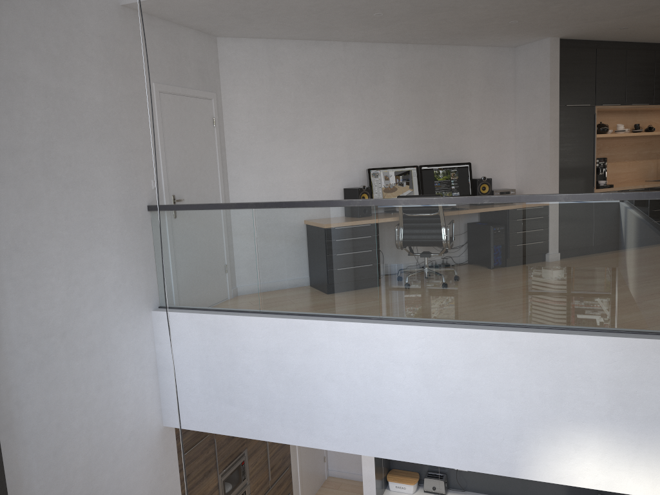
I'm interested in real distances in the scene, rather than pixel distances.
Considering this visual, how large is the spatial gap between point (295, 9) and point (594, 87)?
4215 mm

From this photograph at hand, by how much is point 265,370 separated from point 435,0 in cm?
342

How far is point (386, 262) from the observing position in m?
4.17

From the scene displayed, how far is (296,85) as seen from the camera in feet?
20.4

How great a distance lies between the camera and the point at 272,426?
15.2 feet

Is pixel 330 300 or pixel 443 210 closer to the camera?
pixel 443 210

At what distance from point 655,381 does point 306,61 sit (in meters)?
4.53

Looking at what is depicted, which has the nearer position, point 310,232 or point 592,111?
point 310,232

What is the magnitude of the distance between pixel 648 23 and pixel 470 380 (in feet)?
15.8

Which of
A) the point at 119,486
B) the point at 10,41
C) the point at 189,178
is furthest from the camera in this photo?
the point at 189,178

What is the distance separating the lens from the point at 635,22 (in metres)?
6.20

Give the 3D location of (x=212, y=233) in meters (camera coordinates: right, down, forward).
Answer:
(-0.96, -0.11, 4.68)

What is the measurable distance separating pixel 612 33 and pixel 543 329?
184 inches

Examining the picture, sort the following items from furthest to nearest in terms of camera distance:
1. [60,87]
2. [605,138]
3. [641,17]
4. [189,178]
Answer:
[605,138], [641,17], [189,178], [60,87]

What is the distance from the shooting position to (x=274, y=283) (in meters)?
4.54

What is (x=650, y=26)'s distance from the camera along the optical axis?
647 cm

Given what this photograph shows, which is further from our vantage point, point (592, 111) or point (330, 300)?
point (592, 111)

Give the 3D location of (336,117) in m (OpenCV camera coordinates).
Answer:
(0.08, -1.46, 6.44)

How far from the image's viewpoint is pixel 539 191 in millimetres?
7180

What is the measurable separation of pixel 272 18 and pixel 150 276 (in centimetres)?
257

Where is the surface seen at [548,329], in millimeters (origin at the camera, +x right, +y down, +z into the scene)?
(1457, 547, 3807)

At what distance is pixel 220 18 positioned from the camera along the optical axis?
16.7ft

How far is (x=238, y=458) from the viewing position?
625cm
